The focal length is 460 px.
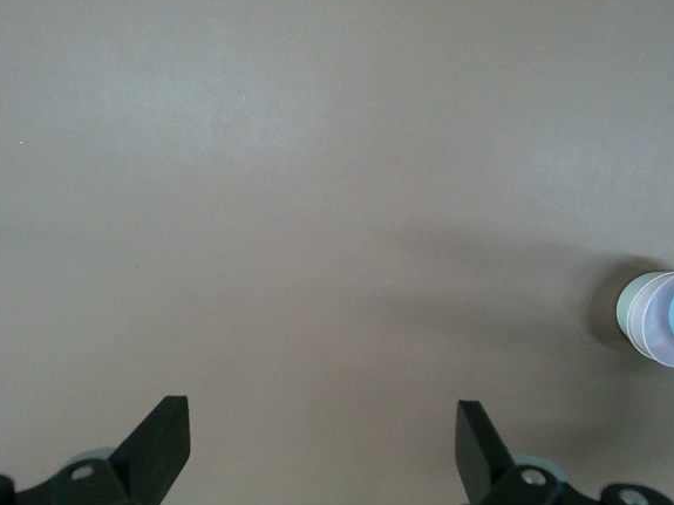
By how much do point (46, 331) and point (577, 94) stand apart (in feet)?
2.473

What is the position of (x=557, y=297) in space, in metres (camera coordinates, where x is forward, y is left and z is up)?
(0.591, -0.293, -0.059)

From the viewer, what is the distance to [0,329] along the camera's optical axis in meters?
0.618

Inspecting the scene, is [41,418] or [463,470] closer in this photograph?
[463,470]

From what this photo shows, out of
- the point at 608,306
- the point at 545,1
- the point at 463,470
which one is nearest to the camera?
the point at 463,470

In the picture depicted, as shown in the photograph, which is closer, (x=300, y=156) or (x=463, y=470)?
(x=463, y=470)

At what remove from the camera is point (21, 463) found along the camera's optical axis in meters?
0.648

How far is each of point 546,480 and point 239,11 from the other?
58.6 cm

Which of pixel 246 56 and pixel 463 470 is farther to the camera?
pixel 246 56

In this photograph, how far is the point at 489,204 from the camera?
0.575 metres

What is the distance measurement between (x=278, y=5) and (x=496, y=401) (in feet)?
1.912

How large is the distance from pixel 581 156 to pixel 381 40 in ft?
0.952

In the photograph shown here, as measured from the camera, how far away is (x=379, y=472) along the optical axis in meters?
0.634

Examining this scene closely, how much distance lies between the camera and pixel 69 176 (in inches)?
22.97

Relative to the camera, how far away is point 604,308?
592mm

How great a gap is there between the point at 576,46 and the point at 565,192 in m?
0.178

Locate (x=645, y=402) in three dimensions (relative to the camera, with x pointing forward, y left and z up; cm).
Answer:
(60.9, -42.8, -20.8)

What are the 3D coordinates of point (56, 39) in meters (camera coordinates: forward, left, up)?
(0.558, 0.339, 0.258)

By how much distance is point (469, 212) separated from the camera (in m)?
0.578

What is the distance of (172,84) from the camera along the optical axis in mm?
563

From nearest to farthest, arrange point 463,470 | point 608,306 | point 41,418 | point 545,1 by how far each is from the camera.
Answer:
point 463,470 < point 545,1 < point 608,306 < point 41,418

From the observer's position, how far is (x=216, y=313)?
606 millimetres

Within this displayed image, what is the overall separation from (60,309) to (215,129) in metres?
0.318
